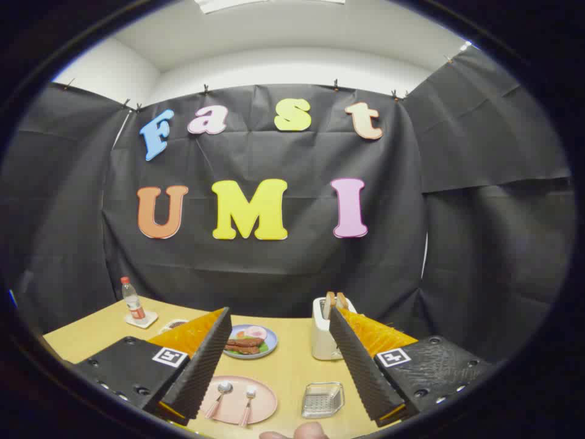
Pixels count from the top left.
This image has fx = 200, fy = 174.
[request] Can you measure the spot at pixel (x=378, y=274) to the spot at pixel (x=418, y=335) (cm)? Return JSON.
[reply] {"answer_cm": 48.2}
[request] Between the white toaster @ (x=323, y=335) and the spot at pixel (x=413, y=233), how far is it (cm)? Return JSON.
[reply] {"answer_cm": 69.6}
